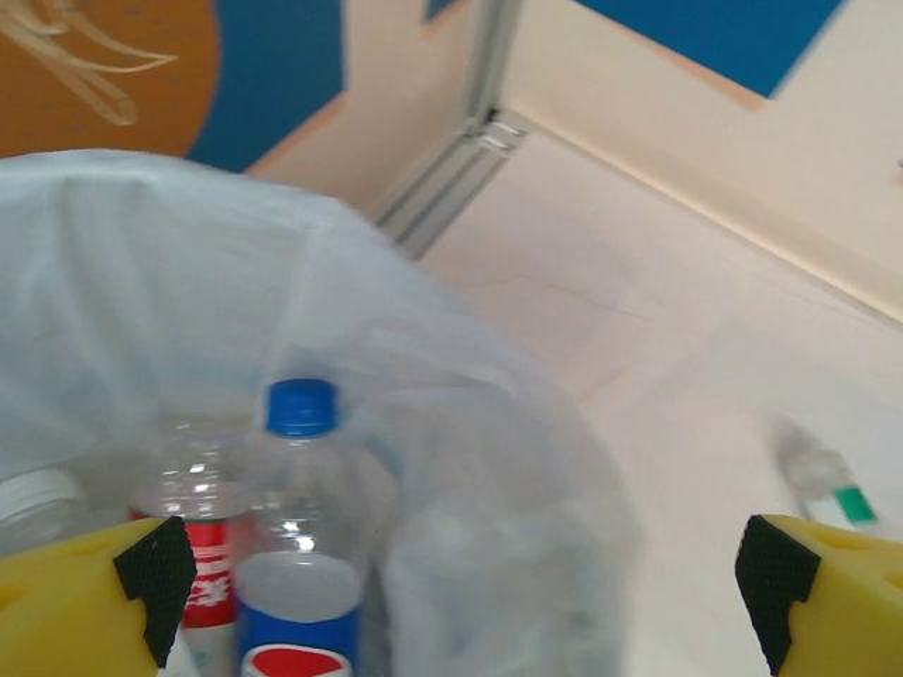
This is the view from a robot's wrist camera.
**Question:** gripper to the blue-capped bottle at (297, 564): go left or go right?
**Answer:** Left, I think.

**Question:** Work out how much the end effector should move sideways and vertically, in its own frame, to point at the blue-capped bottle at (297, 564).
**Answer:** Move 2.7 inches left and 4.7 inches down.

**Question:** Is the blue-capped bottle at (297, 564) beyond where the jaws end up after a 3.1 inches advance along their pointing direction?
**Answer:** yes

